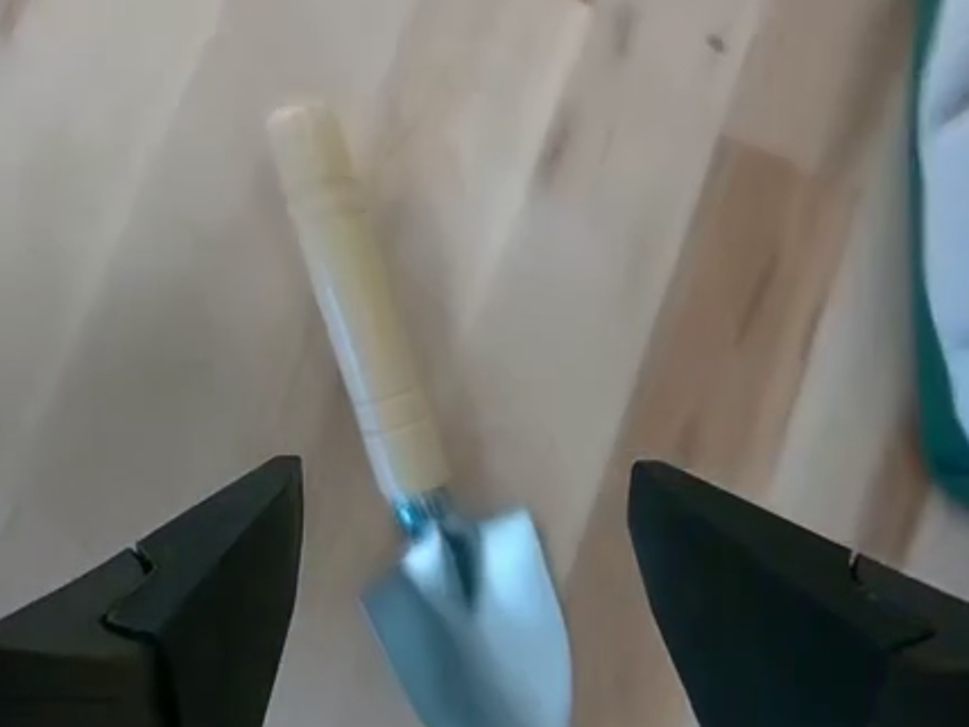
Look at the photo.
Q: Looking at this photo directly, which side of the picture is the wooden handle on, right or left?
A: left
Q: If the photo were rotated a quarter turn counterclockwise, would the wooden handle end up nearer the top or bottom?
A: bottom
